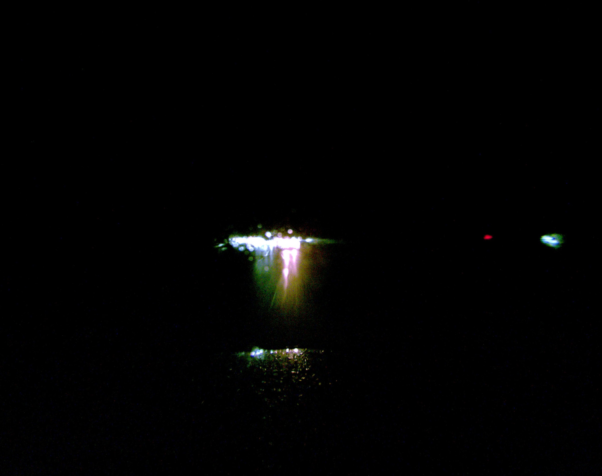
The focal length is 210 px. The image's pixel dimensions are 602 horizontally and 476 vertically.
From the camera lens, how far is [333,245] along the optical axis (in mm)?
33378

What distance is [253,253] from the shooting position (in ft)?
78.8

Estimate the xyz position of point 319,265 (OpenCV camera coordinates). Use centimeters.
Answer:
(101, 144, 1208)

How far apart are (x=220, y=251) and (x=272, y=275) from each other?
45.0ft

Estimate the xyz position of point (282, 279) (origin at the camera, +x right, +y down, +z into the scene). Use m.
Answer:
(-0.85, 1.63, 8.86)

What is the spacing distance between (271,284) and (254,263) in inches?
294

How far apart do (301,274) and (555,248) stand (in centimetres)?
2189

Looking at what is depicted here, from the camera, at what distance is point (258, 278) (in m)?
9.29

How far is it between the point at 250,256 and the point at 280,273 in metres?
10.9

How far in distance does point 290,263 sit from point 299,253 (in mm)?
8793

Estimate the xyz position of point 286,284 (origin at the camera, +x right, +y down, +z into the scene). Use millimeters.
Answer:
(-569, 1613, 7760)

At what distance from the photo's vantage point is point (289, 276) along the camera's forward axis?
9.39 metres

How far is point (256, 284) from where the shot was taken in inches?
317

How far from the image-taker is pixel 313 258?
52.3 feet

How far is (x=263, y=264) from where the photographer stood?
14.1m

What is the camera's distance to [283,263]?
46.0 ft

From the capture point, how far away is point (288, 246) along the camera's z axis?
31.2 metres
